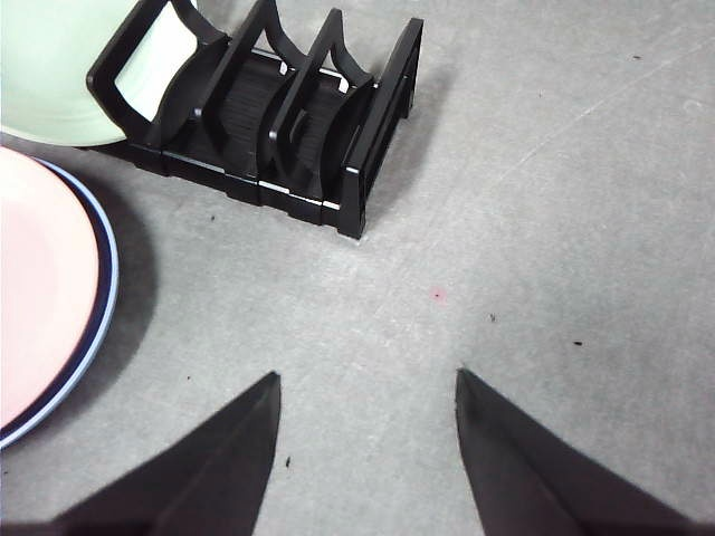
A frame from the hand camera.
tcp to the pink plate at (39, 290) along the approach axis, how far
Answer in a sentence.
The remaining forward travel before the fingers are even with the pink plate at (39, 290) is 18.7 centimetres.
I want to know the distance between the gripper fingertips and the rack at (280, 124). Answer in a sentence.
The separation between the fingertips and the rack at (280, 124) measures 19.1 centimetres.
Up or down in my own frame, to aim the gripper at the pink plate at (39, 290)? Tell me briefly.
It's down.
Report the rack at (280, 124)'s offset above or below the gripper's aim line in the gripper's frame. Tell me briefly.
It's 4.5 centimetres up.
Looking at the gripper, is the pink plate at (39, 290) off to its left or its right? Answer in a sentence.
To bring the tool in line with the pink plate at (39, 290), nudge it left.
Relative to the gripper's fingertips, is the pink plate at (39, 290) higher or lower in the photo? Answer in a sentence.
In the photo, the pink plate at (39, 290) appears higher than the gripper's fingertips.
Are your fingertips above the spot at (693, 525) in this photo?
Yes.
